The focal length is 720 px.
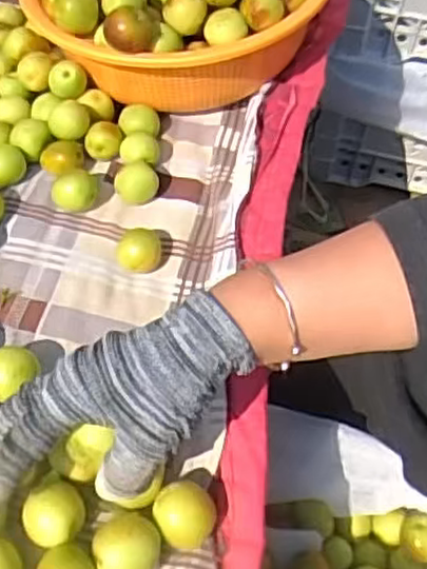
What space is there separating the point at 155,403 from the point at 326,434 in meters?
0.287

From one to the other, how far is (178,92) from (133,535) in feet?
1.068

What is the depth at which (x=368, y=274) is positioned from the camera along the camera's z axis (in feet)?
1.169

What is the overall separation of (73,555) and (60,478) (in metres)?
0.042

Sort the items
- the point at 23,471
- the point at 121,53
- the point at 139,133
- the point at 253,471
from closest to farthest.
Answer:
the point at 23,471 → the point at 253,471 → the point at 121,53 → the point at 139,133

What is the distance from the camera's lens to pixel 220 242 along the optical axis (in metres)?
0.511

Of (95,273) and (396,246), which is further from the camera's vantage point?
(95,273)

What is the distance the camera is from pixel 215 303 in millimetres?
355

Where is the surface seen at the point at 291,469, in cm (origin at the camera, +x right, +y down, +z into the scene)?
(6.3, 14.8, 60.3)

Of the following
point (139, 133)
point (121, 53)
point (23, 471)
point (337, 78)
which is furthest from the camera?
point (337, 78)

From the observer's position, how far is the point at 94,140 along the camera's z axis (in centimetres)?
55.2

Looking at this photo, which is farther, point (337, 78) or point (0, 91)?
point (337, 78)

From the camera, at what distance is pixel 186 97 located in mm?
564

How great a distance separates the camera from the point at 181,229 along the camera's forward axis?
1.774 feet

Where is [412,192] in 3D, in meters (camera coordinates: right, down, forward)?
(0.295, -0.138, 1.059)

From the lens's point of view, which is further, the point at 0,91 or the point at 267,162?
the point at 0,91

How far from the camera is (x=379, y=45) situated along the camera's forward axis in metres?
0.862

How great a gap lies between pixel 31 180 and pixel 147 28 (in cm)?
14.8

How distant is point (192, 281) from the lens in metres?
0.514

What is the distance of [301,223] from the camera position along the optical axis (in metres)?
1.012

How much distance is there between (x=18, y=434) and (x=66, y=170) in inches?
9.51

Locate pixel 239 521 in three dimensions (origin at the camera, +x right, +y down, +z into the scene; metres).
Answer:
(0.015, 0.132, 0.424)

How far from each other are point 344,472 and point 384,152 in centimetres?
54.1
